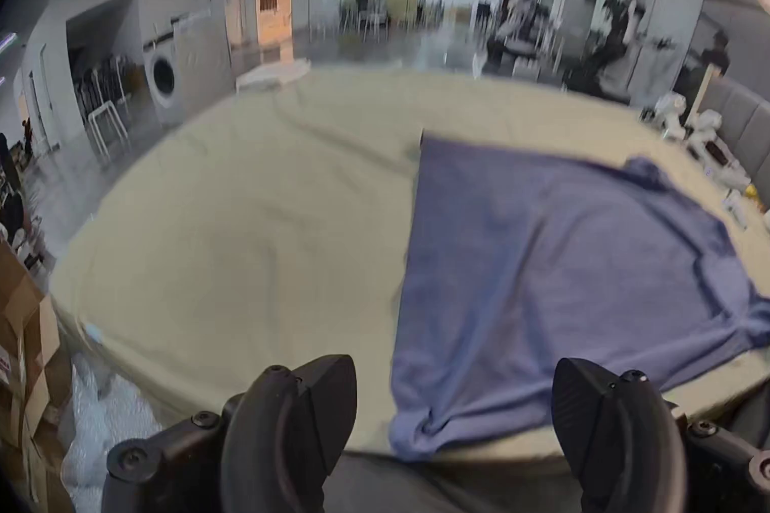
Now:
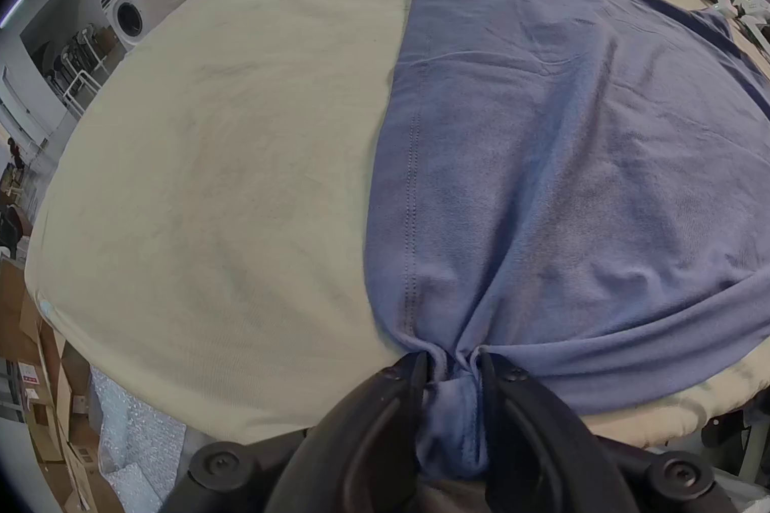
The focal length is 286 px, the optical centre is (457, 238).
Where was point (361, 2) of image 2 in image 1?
[386, 183]
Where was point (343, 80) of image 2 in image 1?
[380, 253]
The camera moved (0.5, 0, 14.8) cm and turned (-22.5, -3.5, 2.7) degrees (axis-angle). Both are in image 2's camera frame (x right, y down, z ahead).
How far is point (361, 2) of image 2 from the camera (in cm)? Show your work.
Same point in image 1: (386, 183)
Lens distortion: too large to triangulate
Estimated depth ≈ 20.3 cm
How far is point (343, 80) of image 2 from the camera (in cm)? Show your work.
Same point in image 1: (380, 253)
Lens distortion: too large to triangulate
Estimated depth ≈ 16.1 cm
